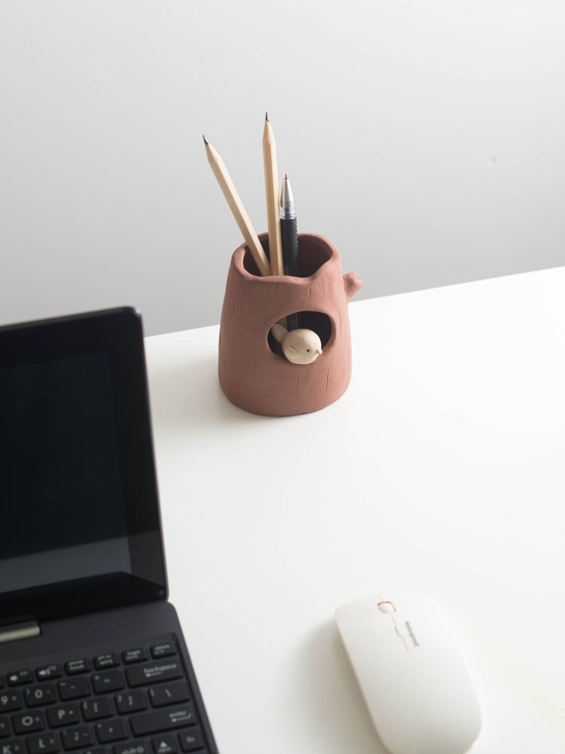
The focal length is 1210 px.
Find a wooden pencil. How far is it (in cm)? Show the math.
Position in the image: (272, 200)
Endpoints: (266, 113), (276, 274)
Size in pixels = sqrt((276 - 266)^2 + (274 - 113)^2) = 161 px
Physical size: about 9.7 cm
Depth = focal length * physical size / size in pixels = 1210 * 9.7 / 161 = 72.9 cm
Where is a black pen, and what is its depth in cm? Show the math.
Position in the image: (289, 239)
Endpoints: (286, 173), (294, 328)
Size in pixels = sqrt((294 - 286)^2 + (328 - 173)^2) = 155 px
Physical size: about 9.6 cm
Depth = focal length * physical size / size in pixels = 1210 * 9.6 / 155 = 74.9 cm
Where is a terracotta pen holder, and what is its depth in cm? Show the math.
Position in the image: (270, 307)
Endpoints: (265, 414), (309, 234)
Size in pixels = sqrt((309 - 265)^2 + (414 - 234)^2) = 185 px
Physical size: about 11.5 cm
Depth = focal length * physical size / size in pixels = 1210 * 11.5 / 185 = 75.2 cm
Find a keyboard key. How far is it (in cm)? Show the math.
Position in the image: (163, 719)
Endpoints: (131, 727), (195, 713)
Size in pixels = sqrt((195 - 131)^2 + (727 - 713)^2) = 66 px
Physical size: about 3.1 cm
Depth = focal length * physical size / size in pixels = 1210 * 3.1 / 66 = 56.8 cm
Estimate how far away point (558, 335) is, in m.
0.845
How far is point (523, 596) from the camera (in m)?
0.641
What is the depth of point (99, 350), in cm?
56.0
